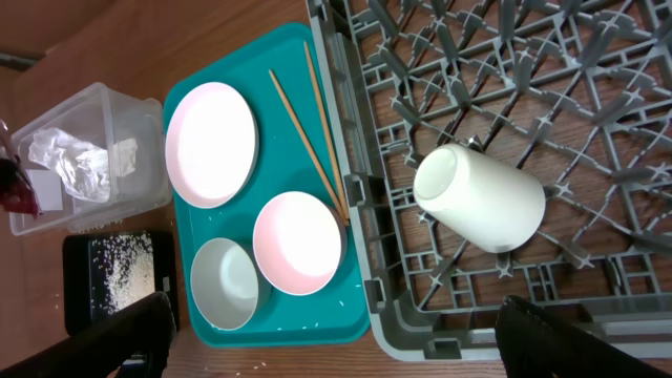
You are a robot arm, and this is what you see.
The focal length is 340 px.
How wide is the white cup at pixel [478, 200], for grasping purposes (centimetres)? 6.6
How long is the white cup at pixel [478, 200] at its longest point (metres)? 0.103
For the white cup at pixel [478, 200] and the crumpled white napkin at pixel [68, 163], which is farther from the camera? crumpled white napkin
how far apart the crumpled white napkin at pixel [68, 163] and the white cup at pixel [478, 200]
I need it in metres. 0.663
